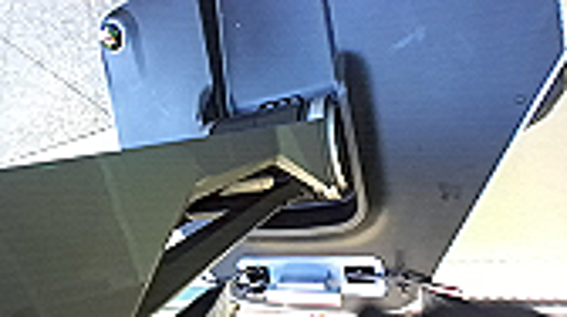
Query: Is pixel (133, 291) nearer to the point the photo was taken from than pixel (32, 25)? Return a boolean.
Result: true
Query: distance from camera to pixel (224, 217) in millimetres?
Result: It's roughly 206 mm from the lens.
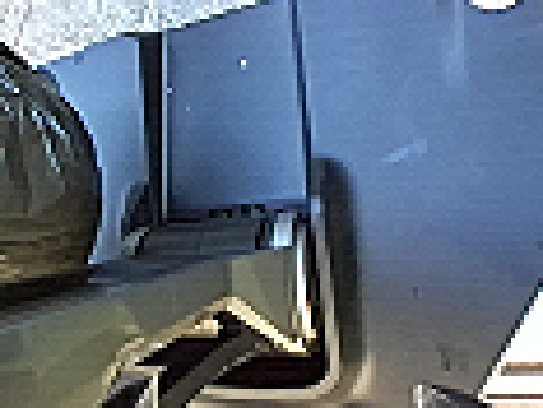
Query: Is pixel (276, 238) nearer to the point the photo was taken from than pixel (146, 350)? Return a boolean.
Result: false
Query: distance from camera to pixel (480, 141) in millimetres?
Result: It's roughly 396 mm from the lens.
